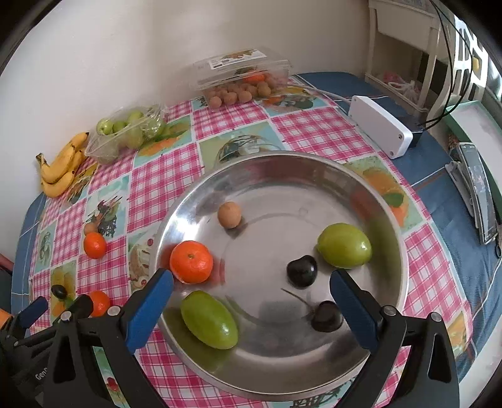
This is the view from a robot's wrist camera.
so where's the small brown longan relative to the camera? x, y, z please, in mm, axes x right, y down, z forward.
(-19, -1, 188)
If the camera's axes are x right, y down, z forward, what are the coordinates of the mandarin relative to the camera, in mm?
(-49, 40, 154)
